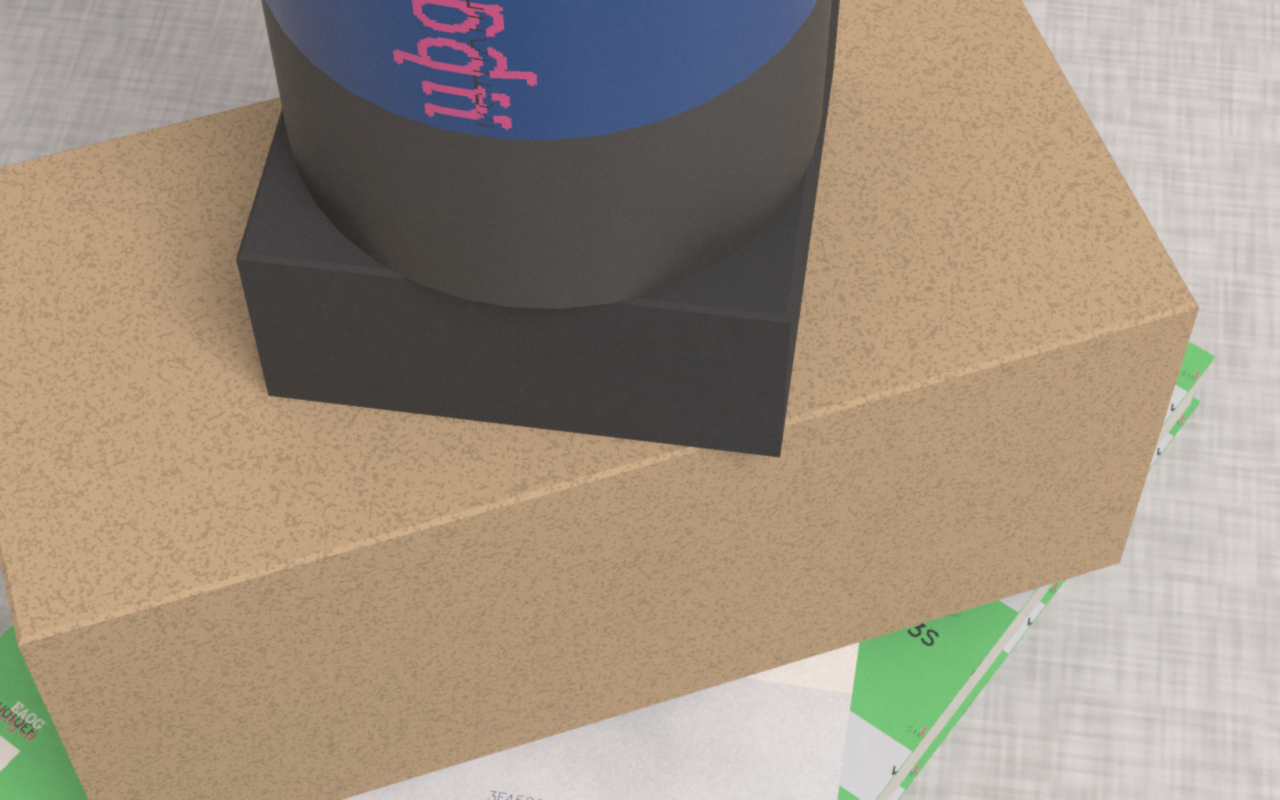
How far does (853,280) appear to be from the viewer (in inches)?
16.73

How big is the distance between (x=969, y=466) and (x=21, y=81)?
293 millimetres

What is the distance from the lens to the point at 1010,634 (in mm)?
518

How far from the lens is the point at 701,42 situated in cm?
33.2

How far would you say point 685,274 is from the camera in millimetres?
375

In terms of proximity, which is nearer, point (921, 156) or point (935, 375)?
point (935, 375)

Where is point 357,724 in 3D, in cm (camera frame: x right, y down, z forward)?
(-5.2, 6.0, 44.4)

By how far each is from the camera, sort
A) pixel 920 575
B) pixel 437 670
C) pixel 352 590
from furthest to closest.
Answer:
pixel 920 575, pixel 437 670, pixel 352 590

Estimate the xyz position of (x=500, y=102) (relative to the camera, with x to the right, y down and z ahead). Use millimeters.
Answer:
(-19, -41, 333)

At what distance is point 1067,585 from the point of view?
1.739 ft

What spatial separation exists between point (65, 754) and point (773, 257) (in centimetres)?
19.9

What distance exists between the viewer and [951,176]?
0.438 m

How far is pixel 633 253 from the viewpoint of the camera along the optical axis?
14.36 inches

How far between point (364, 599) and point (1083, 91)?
27.9 cm

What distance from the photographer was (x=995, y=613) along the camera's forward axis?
50.5cm

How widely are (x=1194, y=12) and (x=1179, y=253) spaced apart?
80mm

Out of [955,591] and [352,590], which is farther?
[955,591]

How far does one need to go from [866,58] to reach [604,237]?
114mm

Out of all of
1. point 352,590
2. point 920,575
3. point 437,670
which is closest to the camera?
point 352,590

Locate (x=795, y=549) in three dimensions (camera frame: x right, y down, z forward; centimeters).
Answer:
(2.9, 2.7, 44.5)

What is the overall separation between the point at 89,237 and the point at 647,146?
0.132 metres

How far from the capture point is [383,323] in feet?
1.273
